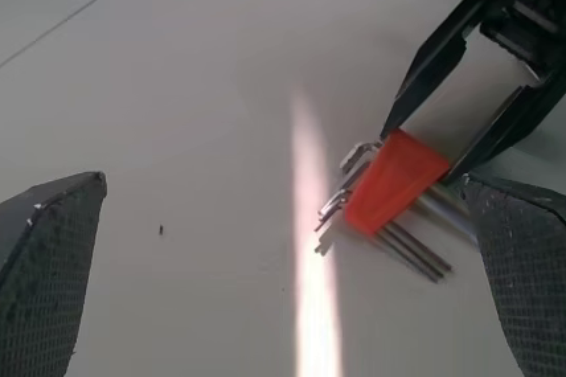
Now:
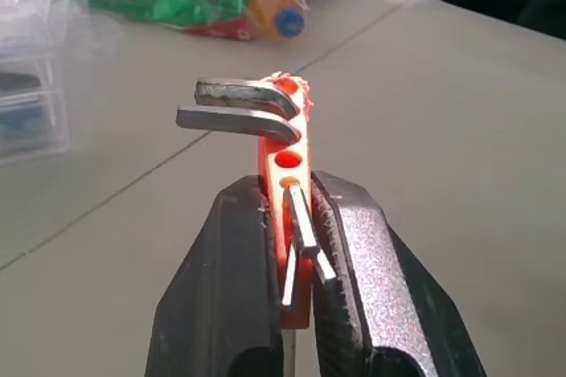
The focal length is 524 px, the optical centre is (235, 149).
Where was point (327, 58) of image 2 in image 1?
out of view
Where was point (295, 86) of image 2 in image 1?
moved
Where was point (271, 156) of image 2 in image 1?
moved
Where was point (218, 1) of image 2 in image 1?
out of view
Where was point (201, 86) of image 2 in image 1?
moved
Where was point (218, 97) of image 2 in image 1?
moved
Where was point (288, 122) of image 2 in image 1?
moved
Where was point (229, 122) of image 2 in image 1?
moved
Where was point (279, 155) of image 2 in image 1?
moved
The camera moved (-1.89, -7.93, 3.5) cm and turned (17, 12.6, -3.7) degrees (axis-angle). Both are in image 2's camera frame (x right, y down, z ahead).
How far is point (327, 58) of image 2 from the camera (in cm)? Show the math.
Match in image 1: out of view, so can't triangulate
Depth by eye ≈ 51.7 cm
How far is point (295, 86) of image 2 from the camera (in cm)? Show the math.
Match in image 1: it moved, so can't triangulate
Depth by eye ≈ 10.5 cm
